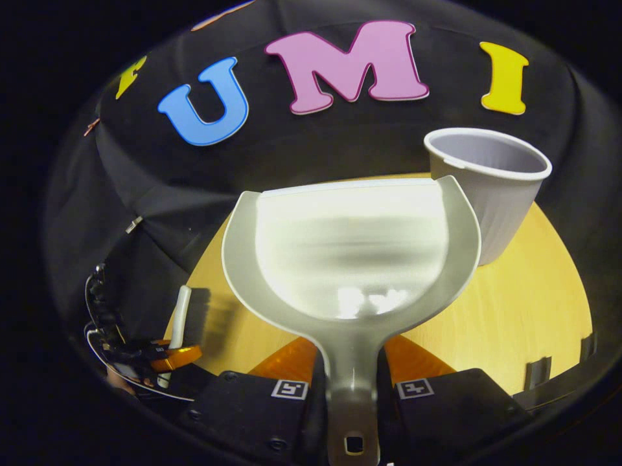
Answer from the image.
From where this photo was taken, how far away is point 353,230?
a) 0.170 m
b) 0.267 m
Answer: a
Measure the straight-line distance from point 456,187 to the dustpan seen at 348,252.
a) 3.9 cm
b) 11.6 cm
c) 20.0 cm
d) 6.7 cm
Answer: b
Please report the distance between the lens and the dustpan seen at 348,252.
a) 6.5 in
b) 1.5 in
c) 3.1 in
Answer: a
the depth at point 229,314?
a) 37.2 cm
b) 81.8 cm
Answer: a
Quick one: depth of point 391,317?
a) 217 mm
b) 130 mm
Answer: b
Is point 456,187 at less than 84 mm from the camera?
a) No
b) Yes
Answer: a
